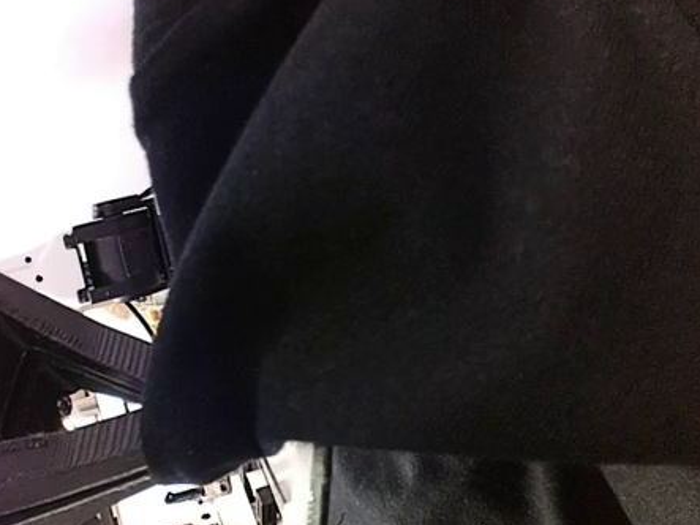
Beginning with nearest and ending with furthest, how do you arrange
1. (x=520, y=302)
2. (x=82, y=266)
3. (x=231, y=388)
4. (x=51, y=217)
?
(x=520, y=302) < (x=231, y=388) < (x=82, y=266) < (x=51, y=217)

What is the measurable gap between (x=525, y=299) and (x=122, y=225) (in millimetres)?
406

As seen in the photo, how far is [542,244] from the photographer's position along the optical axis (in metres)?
0.063

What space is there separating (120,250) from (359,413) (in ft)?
1.266

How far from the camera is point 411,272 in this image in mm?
73

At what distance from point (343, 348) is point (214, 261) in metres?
0.023

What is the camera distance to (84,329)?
11.3 centimetres

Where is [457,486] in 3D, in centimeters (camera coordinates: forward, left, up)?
(15.3, -3.4, -6.8)

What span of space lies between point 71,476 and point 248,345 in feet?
0.162

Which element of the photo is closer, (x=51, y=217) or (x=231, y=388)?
(x=231, y=388)

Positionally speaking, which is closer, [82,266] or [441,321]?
[441,321]

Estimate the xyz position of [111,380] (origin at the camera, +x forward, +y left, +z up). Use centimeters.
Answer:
(11.5, 5.5, -2.7)

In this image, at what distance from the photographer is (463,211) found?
6.9 cm

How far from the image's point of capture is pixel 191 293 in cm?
8.1

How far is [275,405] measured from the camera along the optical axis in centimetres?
8.5

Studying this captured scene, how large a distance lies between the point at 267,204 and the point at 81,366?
7.4 cm

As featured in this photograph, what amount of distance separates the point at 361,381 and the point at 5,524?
91 millimetres

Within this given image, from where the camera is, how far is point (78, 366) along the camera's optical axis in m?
0.119

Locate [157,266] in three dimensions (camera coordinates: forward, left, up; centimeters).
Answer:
(43.5, 16.2, -0.3)

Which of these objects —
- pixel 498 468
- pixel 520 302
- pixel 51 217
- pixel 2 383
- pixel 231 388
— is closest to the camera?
pixel 520 302

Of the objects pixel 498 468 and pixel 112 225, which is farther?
pixel 112 225

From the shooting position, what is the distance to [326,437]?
0.260ft

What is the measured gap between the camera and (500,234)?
6.7 cm
